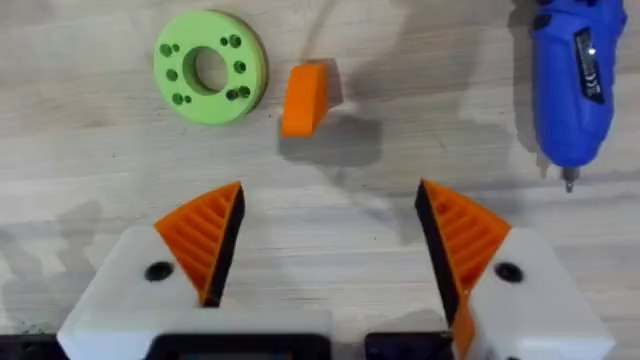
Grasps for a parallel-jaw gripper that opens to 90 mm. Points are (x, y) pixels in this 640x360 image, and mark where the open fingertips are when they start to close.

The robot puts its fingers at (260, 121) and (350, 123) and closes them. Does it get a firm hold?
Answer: Yes

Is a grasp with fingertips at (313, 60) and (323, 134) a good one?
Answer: Yes

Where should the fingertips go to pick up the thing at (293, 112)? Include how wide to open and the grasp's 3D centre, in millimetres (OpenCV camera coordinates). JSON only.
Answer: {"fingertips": [[274, 95], [334, 96]], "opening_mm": 41, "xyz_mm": [-14, -53, 250]}

